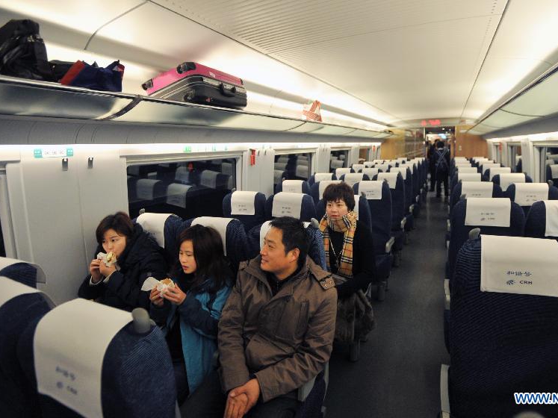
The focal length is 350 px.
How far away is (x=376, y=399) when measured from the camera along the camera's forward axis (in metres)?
2.62

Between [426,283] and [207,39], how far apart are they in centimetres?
403

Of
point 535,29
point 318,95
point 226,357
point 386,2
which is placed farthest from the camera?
point 318,95

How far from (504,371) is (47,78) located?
2.99 m

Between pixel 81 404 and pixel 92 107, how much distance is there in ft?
7.11

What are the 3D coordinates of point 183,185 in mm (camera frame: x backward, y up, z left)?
(-5643, 371, 1503)

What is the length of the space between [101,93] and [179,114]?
1.07 metres

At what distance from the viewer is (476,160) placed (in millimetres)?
11036

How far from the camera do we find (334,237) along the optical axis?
3.17 metres

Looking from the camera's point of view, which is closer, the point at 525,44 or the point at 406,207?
the point at 525,44

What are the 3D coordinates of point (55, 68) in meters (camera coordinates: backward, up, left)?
(-2.30, 0.89, 1.41)

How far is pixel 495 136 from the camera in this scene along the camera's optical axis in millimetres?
11871

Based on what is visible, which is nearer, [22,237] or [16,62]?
[16,62]

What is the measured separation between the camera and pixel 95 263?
2.73 metres

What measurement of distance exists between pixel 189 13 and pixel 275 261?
1.84m

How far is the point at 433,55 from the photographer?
3.89 m

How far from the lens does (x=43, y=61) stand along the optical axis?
2167 mm

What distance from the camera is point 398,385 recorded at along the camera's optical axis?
9.06 feet

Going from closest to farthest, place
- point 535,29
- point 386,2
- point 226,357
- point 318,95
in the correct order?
point 226,357 → point 386,2 → point 535,29 → point 318,95

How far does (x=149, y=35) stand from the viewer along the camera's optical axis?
111 inches

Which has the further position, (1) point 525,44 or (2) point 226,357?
(1) point 525,44

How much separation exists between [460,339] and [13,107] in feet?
9.34

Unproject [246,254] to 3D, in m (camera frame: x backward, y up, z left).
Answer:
(-2.63, -0.34, 0.24)
